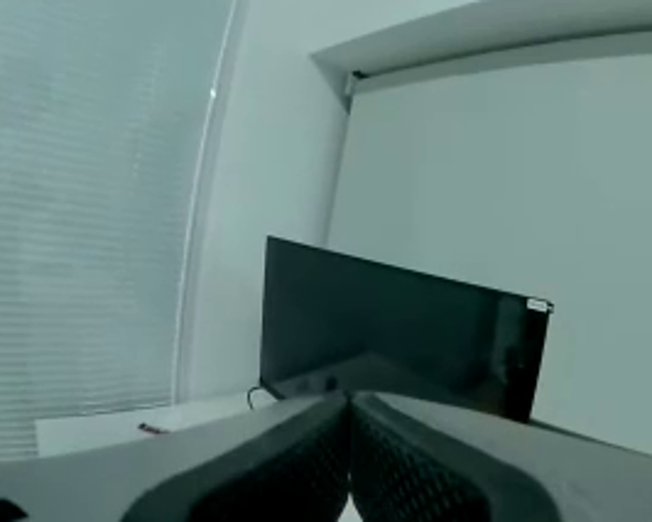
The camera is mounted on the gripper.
I want to know how far pixel (62, 307) is from the camera.
Answer:
776 millimetres.
camera to pixel (234, 126) distance pls
Answer:
954 millimetres.
For this image, determine the depth of pixel (261, 234).
Answer:
1068 millimetres.
Is pixel (459, 251) set back farther from the camera than pixel (253, 165)? Write 1 for yes and 0 for no.
Answer:
0
Tell me the distance from the viewpoint to pixel (371, 160).
Answer:
1053 millimetres.
Work out how far pixel (234, 126) is from pixel (378, 69).
Answer:
489 millimetres.
Estimate how far from the lens pixel (378, 69) is.
Answer:
1047 millimetres.
